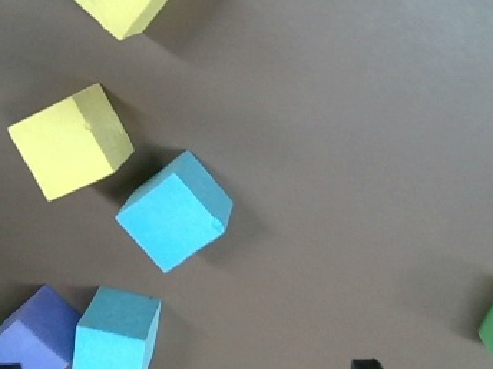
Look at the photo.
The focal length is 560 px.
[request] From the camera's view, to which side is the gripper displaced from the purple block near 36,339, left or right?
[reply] Right
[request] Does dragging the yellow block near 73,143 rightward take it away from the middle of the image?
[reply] No
